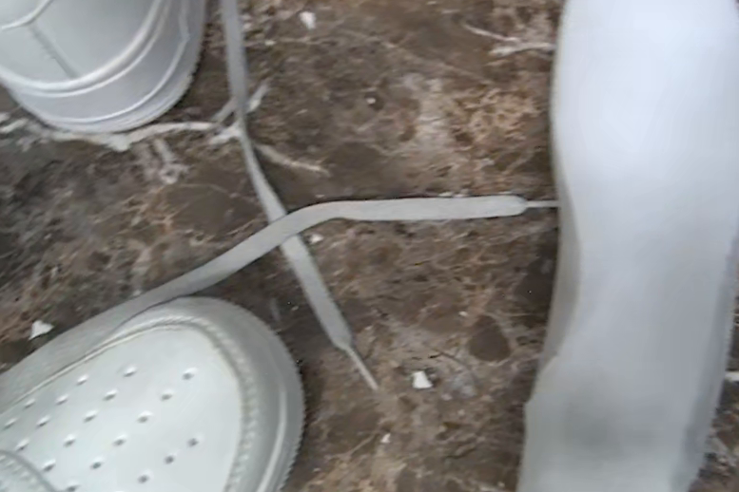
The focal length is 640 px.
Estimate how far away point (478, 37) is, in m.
0.29
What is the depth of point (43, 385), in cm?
19.1
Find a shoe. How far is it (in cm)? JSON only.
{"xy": [651, 116], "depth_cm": 24.5}
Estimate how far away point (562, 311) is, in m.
0.22
